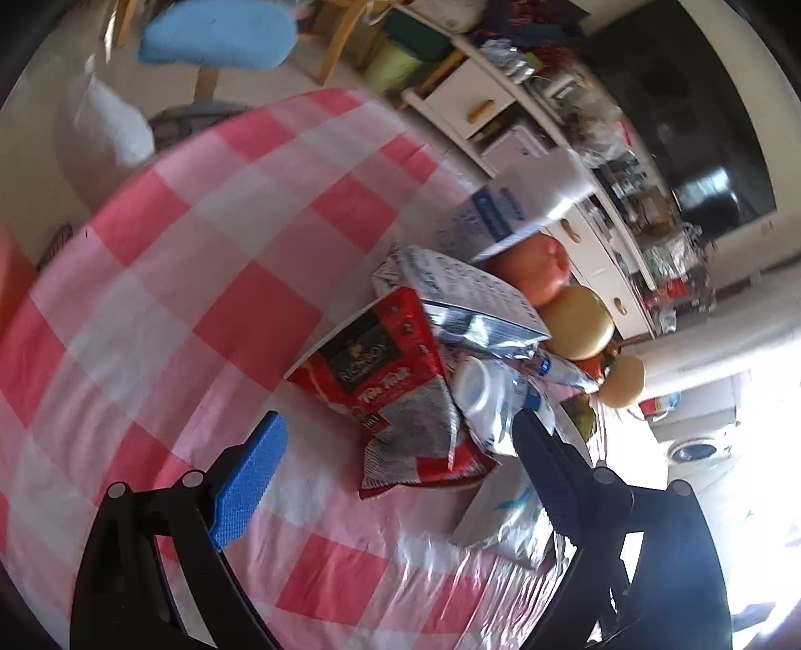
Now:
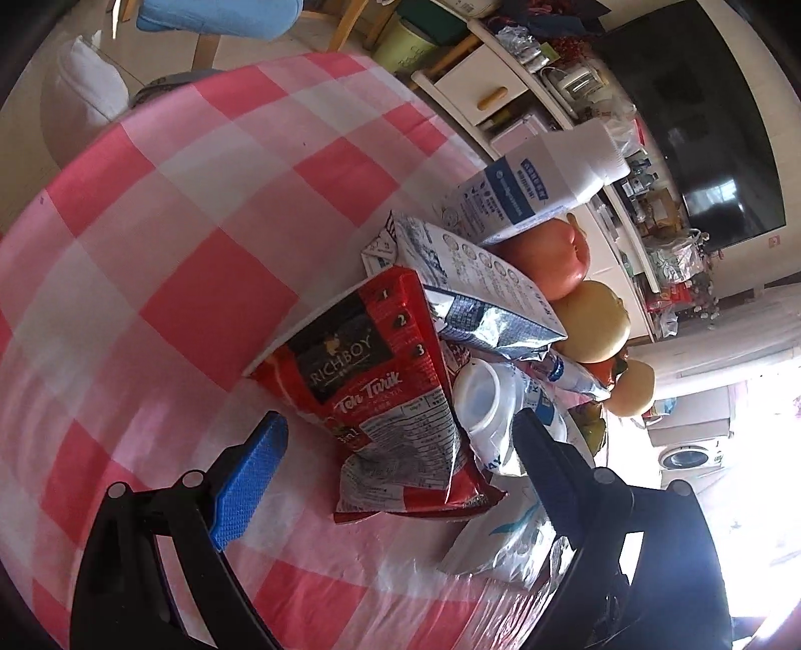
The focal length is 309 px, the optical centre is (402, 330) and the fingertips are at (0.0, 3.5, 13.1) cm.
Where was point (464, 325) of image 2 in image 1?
[458, 330]
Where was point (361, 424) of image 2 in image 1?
[380, 410]
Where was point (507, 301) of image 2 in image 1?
[493, 309]
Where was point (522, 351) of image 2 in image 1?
[509, 350]
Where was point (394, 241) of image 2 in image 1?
[398, 266]
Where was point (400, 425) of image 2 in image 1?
[411, 409]
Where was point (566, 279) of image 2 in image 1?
[548, 286]
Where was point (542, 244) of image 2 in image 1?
[526, 257]
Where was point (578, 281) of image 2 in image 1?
[559, 286]
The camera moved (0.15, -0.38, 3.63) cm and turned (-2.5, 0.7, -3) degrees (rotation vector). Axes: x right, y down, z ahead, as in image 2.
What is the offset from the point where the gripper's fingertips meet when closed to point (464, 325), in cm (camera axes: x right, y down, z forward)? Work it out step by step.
Same point in image 1: (458, 330)
Lens distortion: small
With the camera's turn undone = (458, 330) rotated by (2.5, -0.7, 3) degrees = (454, 319)
Shift in x = 454 - 464 = -10 px
Pixels from centre = 454 - 402 = 52 px
Depth = (focal length * move right - pixels from centre * move ahead) / shift = (309 * 0.15 - 52 * 3.63) / (-10) = (46.35 - 188.76) / (-10) = -142.41 / (-10) = 14.2 cm
Right of the camera = (x - centre x) * depth / focal length = (464 - 402) * 14.2 / 309 = 2.8 cm
Down from the camera = (y - centre y) * depth / focal length = (325 - 330) * 14.2 / 309 = -0.2 cm
From the fingertips = (right, down, depth) - fingertips = (2.8, -0.2, 14.2) - (0.0, 3.5, 13.1) = (2.8, -3.7, 1.1) cm
Would closing now pinch that exact spot? no
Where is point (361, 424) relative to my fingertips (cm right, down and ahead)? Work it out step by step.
Same point in image 1: (380, 410)
Lens distortion: small
With the camera's turn undone = (380, 410) rotated by (2.5, -0.7, 3) degrees = (373, 395)
Shift in y = 395 - 424 = -29 px
Pixels from centre = 395 - 330 = 65 px
Depth = (focal length * move down - pixels from centre * move ahead) / shift = (309 * (-0.38) - 65 * 3.63) / (-29) = (-117.42 - 235.95) / (-29) = -353.37 / (-29) = 12.2 cm
Right of the camera ≈ -1.7 cm
Down from the camera ≈ 3.9 cm
From the fingertips = (right, down, depth) - fingertips = (-1.7, 3.9, 12.2) - (0.0, 3.5, 13.1) = (-1.7, 0.4, -0.9) cm
Would closing now pinch that exact spot? yes
